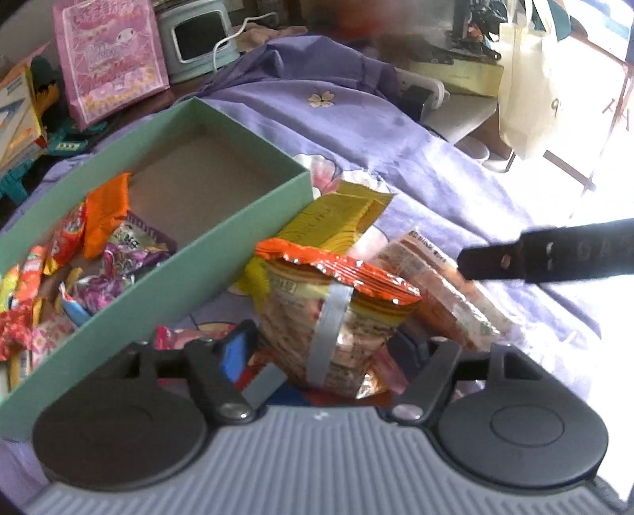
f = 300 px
Distance between the purple packet at x=119, y=262 and the orange-topped snack bag at x=337, y=313 please
Around 184 mm, point to point.

Which of the orange packet at x=105, y=214 or the orange-topped snack bag at x=337, y=313 is the shorter distance from the camera?
Going with the orange-topped snack bag.

Checking: how far is the yellow foil bag at x=337, y=214 from my camera right now?
Close to 186 mm.

From the camera, how far is the purple packet at x=119, y=262?
The depth is 198 mm.

What depth would a depth sensor at the camera report for the spot at x=304, y=55?
440 mm from the camera.

